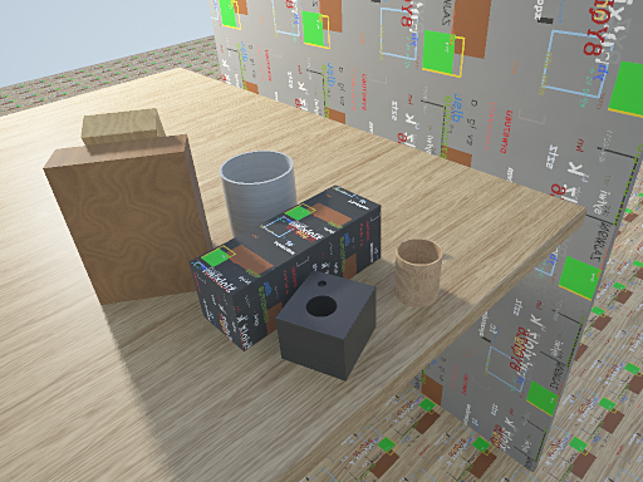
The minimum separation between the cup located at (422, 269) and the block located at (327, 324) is 4.7 cm.
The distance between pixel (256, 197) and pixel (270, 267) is 12.8 cm.
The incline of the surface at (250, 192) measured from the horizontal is 90 deg.
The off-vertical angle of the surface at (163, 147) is 89 deg.
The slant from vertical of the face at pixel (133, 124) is 68 deg.
